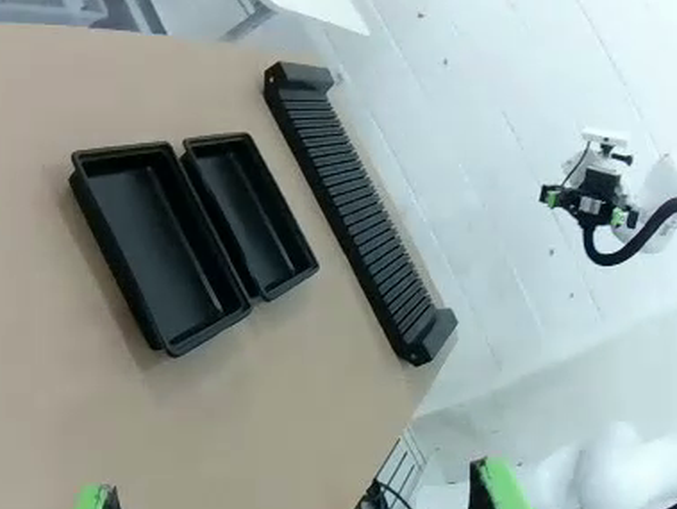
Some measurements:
Operator: How far is point (636, 345) from me, looking through this camera?
A: 1897 millimetres B: 4151 millimetres C: 867 millimetres
Robot: A
Operator: Taking point (183, 191) as the closer one, how much farther is point (447, 465)?
A: 1600 millimetres B: 987 millimetres
Robot: A
Operator: depth from camera for point (202, 474)
A: 189 millimetres B: 509 millimetres C: 310 millimetres
Robot: B
Operator: What's the range from the camera to point (197, 434)?
A: 526 millimetres B: 1106 millimetres
Robot: A
Operator: Guess how far point (452, 113) is from the lens.
A: 4407 millimetres B: 2051 millimetres
Robot: B
Operator: please estimate depth for point (351, 279)
A: 167 millimetres B: 897 millimetres C: 513 millimetres D: 293 millimetres
Robot: B
